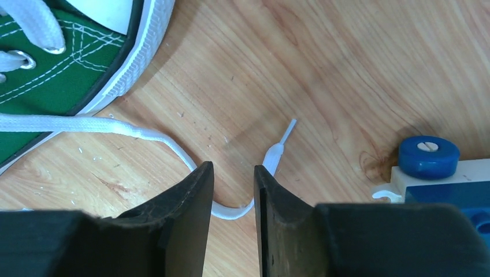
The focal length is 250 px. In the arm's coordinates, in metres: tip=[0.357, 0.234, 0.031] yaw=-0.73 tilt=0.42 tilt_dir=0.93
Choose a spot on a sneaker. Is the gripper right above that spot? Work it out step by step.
Sneaker: pixel (78, 44)
Going straight down, the gripper lands at: (234, 153)
Gap right in the image ≈ -0.060 m
Gap up in the image ≈ 0.072 m
Image right, in the arm's axes = (cos(yaw), sin(yaw)) = (cos(-0.73), sin(-0.73)) = (0.745, -0.667)
Image up, in the arm's axes = (-sin(yaw), cos(yaw)) = (0.667, 0.745)
Move = gap right * image right + gap up * image up = -0.060 * (0.745, -0.667) + 0.072 * (0.667, 0.745) = (0.003, 0.094) m
Goal = tip + move = (0.357, 0.234) + (0.003, 0.094) = (0.360, 0.328) m
Distance to move = sqrt(0.003^2 + 0.094^2) = 0.094 m
Lined up (within 0.02 m)? 0.094 >= 0.02, so no
